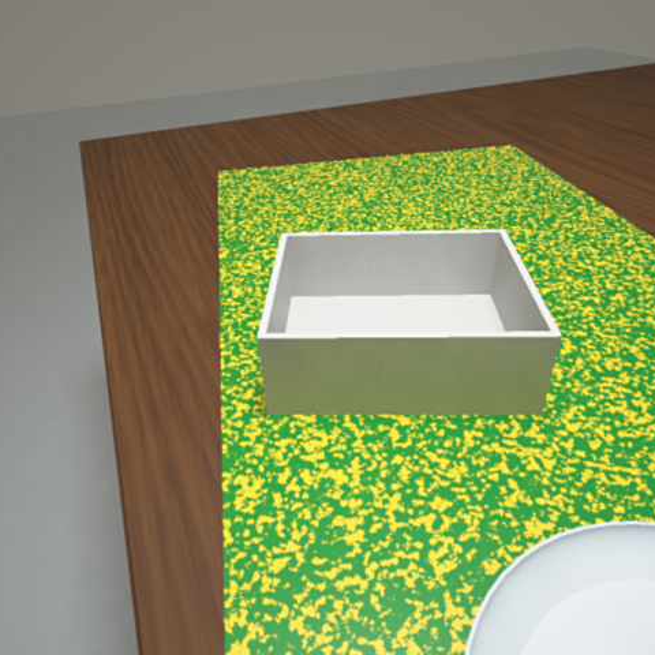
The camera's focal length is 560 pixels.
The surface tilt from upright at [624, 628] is 90 degrees.
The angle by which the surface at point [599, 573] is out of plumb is 64 degrees.
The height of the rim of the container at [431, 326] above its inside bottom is 1.8 in.
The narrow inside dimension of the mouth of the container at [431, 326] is 4.3 in.
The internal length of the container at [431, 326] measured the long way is 5.3 in.
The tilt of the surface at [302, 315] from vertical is 90 degrees.
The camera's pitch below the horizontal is 34 degrees.
